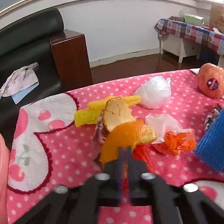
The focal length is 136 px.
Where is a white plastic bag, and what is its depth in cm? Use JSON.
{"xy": [154, 92], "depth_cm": 21.9}
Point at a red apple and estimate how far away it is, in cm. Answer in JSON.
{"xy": [211, 80], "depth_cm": 23.7}
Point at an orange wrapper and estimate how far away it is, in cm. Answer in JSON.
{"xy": [178, 141], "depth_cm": 15.4}
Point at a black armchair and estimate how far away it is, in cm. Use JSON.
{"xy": [23, 55], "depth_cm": 77.4}
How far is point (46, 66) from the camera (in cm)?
82.2
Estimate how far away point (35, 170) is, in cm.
16.5
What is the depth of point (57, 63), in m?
0.590
